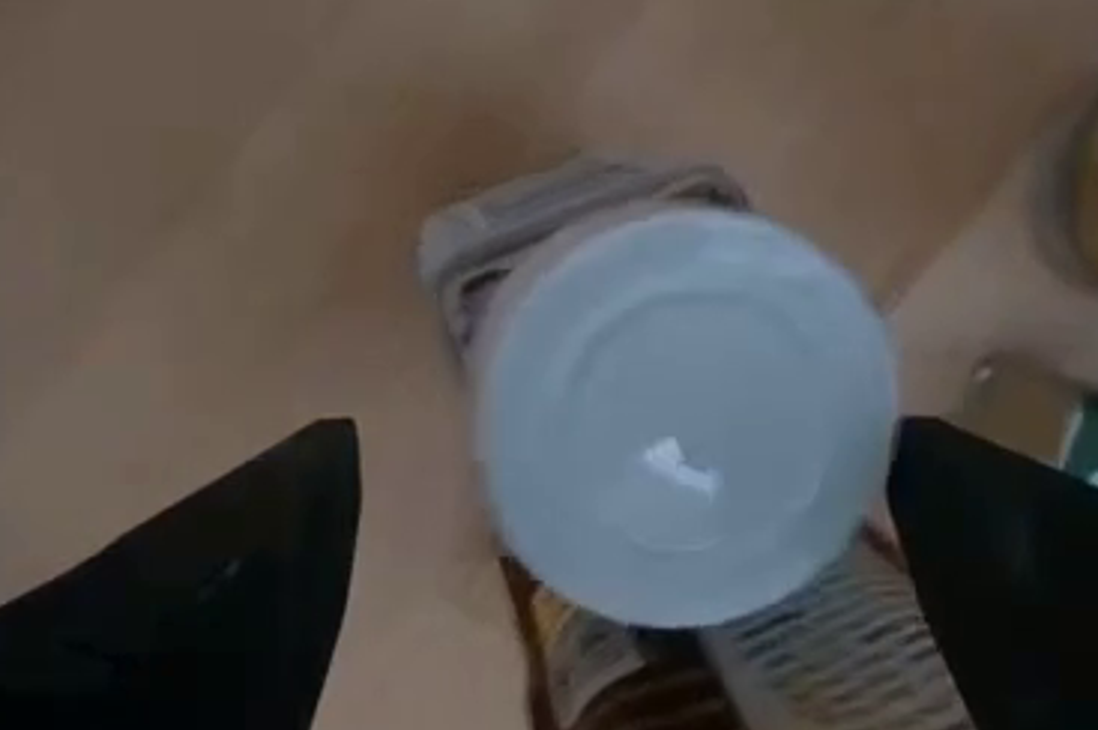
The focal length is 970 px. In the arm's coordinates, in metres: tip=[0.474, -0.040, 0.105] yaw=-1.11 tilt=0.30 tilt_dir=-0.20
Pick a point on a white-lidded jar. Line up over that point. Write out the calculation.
White-lidded jar: at (686, 417)
Spot straight below the gripper: (630, 459)
Gap right in the image ≈ 0.004 m
Gap up in the image ≈ 0.006 m
Image right, in the arm's axes = (cos(yaw), sin(yaw)) = (cos(-1.11), sin(-1.11)) = (0.445, -0.896)
Image up, in the arm's axes = (-sin(yaw), cos(yaw)) = (0.896, 0.445)
Move = gap right · image right + gap up · image up = 0.004 · (0.445, -0.896) + 0.006 · (0.896, 0.445) = (0.007, -0.001) m
Goal = tip + move = (0.474, -0.040) + (0.007, -0.001) = (0.481, -0.041) m
Length of the move = √(0.007² + (-0.001)²) = 0.007 m
Already lined up (within 0.02 m)? 0.007 < 0.02, so yes
